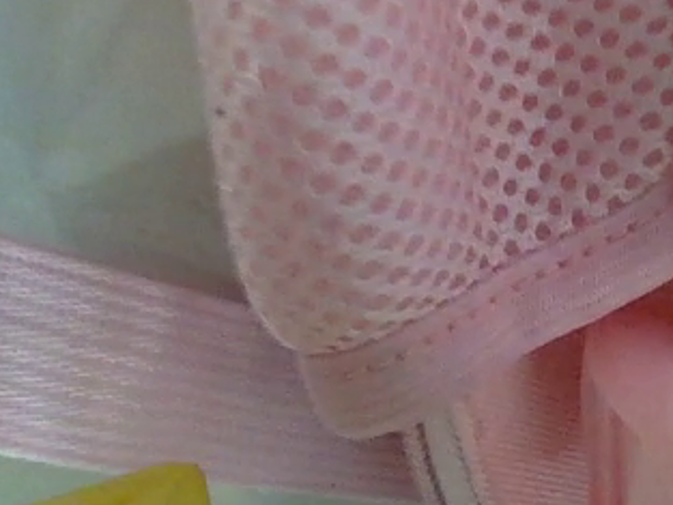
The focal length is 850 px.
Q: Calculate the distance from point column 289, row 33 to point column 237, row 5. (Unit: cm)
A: 0.5 cm
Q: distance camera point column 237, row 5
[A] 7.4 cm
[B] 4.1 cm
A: A
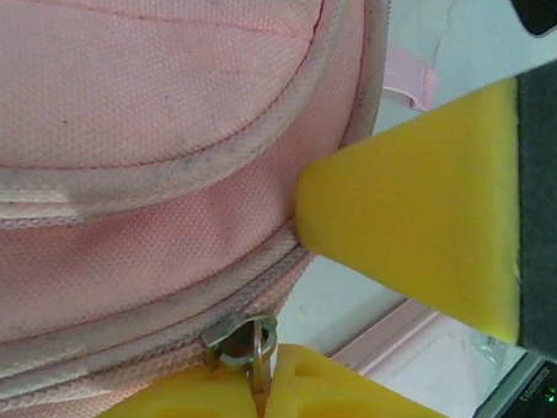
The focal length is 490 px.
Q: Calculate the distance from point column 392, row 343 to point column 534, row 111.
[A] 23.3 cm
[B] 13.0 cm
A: A
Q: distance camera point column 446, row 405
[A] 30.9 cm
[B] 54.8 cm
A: A
